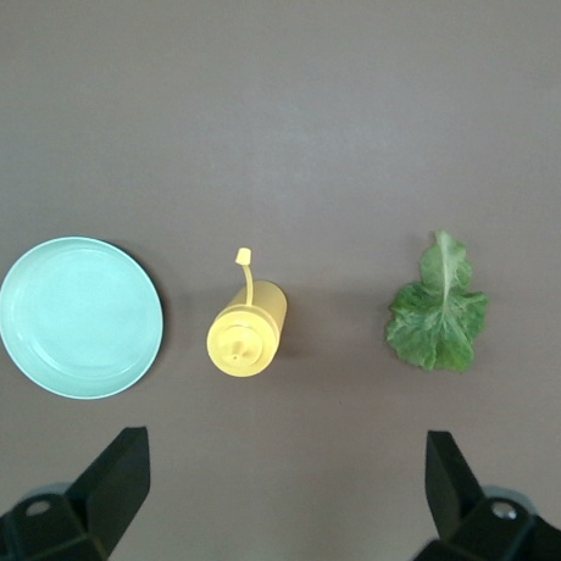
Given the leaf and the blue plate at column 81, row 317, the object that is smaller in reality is the leaf.
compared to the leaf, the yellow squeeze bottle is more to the left in this shot.
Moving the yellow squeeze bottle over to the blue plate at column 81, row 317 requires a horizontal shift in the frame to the left.
